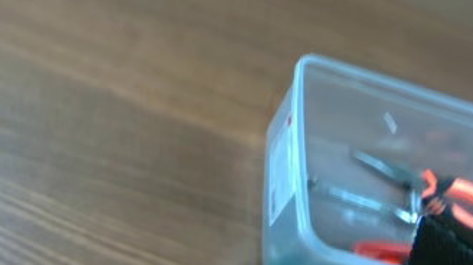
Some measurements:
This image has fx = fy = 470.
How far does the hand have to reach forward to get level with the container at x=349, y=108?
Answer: About 12.7 in
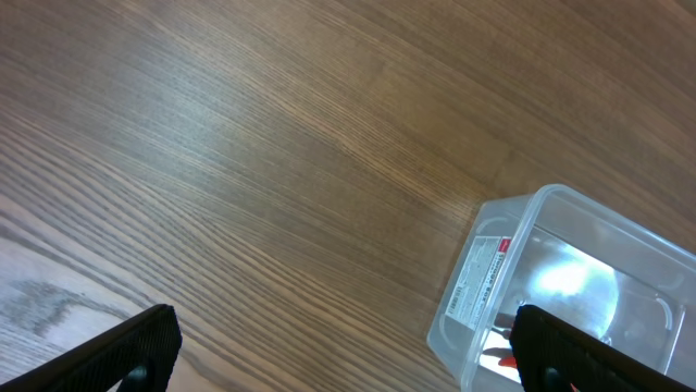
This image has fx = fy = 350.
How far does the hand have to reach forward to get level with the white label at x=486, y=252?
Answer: About 7.2 in
